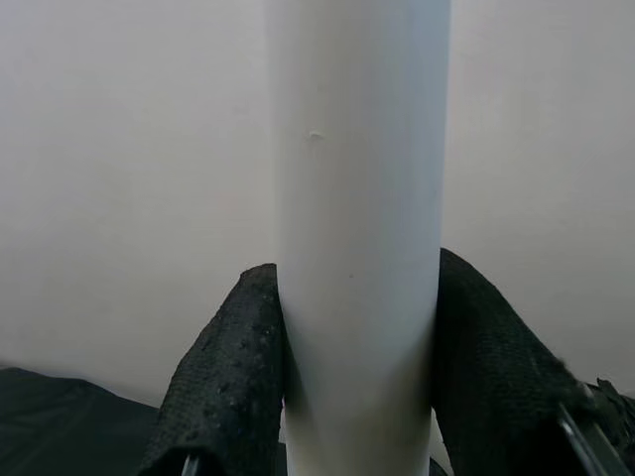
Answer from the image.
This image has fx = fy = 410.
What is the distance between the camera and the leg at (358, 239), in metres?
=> 0.063 m from the camera.
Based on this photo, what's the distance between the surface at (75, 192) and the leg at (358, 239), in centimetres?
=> About 45.8 cm, straight-line.
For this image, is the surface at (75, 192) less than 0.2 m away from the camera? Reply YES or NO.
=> NO
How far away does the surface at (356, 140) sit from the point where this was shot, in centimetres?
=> Roughly 6.0 cm from the viewpoint.
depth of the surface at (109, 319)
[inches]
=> I'd say 18.1 in.
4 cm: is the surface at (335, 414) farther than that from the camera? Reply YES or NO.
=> YES
